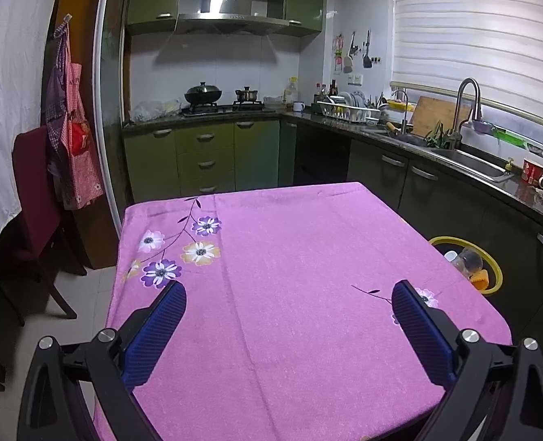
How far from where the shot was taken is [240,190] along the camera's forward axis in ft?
6.949

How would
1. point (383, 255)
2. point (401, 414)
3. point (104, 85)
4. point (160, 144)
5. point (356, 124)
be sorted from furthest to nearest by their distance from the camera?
point (160, 144), point (356, 124), point (104, 85), point (383, 255), point (401, 414)

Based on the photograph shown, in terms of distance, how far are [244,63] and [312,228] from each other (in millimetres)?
2194

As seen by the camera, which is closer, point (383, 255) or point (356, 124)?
point (383, 255)

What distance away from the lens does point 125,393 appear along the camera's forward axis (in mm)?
46

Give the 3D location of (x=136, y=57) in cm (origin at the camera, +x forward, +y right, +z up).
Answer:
(164.2, -123.4, 143.4)

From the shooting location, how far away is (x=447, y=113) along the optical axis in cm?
110.5

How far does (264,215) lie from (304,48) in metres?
2.352

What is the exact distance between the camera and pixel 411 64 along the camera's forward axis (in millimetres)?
1302

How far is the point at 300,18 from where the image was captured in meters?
1.682

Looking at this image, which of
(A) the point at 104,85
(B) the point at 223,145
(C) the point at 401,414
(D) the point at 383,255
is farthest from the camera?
(B) the point at 223,145

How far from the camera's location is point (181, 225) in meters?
0.511

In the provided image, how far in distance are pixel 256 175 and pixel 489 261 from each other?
1857 mm

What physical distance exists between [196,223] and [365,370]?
1.386ft

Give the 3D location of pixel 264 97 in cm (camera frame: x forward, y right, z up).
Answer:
(230.7, -8.0, 123.6)

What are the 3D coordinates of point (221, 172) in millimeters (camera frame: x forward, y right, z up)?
(1966, -405, 387)

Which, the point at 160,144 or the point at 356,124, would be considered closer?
the point at 356,124

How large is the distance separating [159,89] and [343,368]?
7.810 ft

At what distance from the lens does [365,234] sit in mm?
492

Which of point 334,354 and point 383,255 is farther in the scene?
point 383,255

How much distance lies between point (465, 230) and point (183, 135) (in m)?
1.818

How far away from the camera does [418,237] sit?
19.02 inches

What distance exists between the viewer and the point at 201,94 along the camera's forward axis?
1.769 metres
